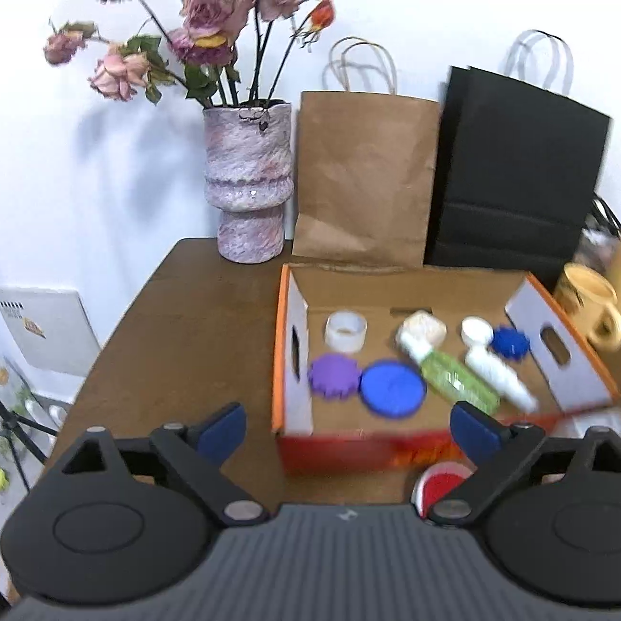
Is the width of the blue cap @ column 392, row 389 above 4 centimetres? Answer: yes
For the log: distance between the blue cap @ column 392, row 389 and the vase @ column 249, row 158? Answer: 33.3 centimetres
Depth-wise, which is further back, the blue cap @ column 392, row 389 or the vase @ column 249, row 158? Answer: the vase
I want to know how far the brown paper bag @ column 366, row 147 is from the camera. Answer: 46.9 centimetres
